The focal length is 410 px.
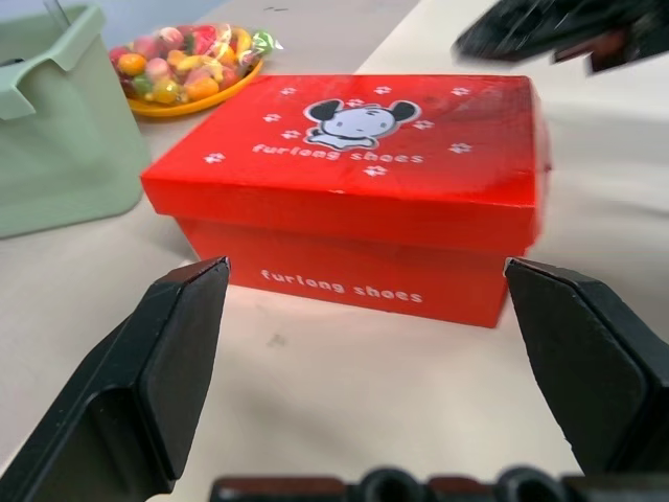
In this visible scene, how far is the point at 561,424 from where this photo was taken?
0.078m

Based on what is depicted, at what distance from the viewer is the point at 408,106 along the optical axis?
0.785 ft

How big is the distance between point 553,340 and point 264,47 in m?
0.503

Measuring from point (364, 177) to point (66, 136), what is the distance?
237 millimetres

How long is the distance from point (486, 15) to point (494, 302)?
13.1 centimetres

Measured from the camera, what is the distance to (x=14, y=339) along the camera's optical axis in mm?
287

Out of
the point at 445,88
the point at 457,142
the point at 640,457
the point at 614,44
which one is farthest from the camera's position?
the point at 445,88

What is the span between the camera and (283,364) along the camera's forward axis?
0.761ft

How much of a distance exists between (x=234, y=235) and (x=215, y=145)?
53 mm

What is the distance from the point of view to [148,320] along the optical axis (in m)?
0.068

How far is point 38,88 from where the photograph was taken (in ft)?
0.875

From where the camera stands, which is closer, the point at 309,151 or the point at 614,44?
the point at 614,44

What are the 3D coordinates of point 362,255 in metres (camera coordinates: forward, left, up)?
(0.213, -0.014, -0.002)

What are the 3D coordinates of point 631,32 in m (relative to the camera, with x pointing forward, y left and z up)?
(0.155, -0.113, 0.084)

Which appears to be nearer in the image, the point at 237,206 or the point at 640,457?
the point at 640,457

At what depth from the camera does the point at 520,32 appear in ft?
0.543

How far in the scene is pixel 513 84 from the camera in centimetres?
24.2

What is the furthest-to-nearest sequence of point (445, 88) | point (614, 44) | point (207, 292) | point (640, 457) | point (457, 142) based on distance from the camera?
point (445, 88) → point (457, 142) → point (614, 44) → point (207, 292) → point (640, 457)

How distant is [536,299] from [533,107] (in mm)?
170

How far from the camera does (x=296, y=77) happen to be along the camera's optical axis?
0.974 ft

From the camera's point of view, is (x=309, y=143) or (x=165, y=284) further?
(x=309, y=143)

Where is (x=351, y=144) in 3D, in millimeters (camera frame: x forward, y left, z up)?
(215, -9, 56)

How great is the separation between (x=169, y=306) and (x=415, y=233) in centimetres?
13.4
